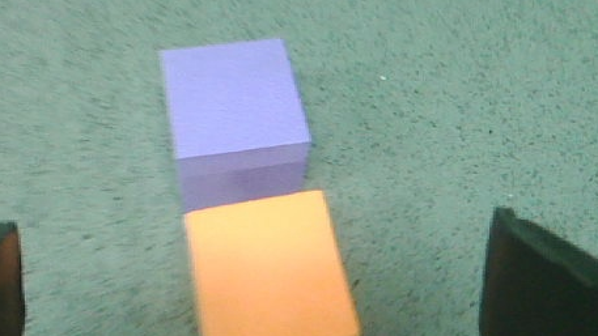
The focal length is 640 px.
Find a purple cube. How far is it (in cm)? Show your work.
Location: (238, 123)
Endpoints: (171, 131), (301, 108)
Span in pixels = √((301 - 171)² + (131 - 108)²) = 132 px
Actual span ≈ 6.0 cm
Depth = focal length · actual span / span in pixels = 640 · 6.0 / 132 = 29.1 cm
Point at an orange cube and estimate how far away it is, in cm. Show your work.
Location: (276, 313)
Endpoints: (196, 304), (345, 278)
Span in pixels = √((345 - 196)² + (304 - 278)²) = 151 px
Actual span ≈ 5.9 cm
Depth = focal length · actual span / span in pixels = 640 · 5.9 / 151 = 25.0 cm
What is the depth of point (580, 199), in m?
0.341
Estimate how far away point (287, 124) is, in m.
0.288
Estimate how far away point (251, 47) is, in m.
0.311
